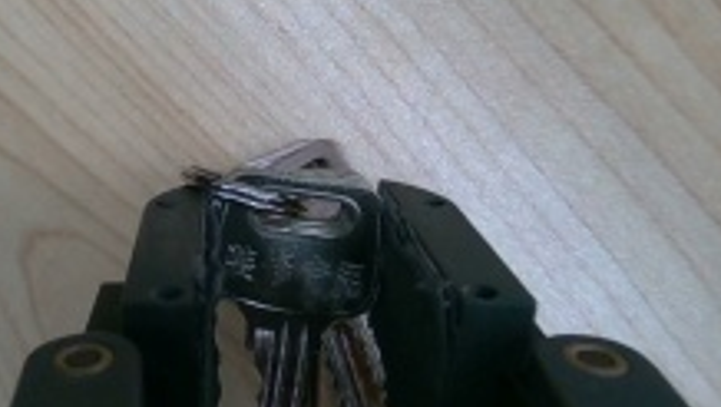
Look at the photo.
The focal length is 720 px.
Question: How far does the camera sit from the spot at x=94, y=193? Answer in a sentence.
Answer: The distance between the lens and the spot at x=94, y=193 is 12.2 cm.

Question: What depth does the camera see the spot at x=163, y=180 at? Tell me briefly.
Answer: The spot at x=163, y=180 is at a depth of 12.5 cm.

Question: in the picture how much farther away the spot at x=544, y=77 is than the spot at x=451, y=398
Answer in a sentence.
Answer: The camera's distance to the spot at x=544, y=77 is greater than its distance to the spot at x=451, y=398 by 5.8 cm.

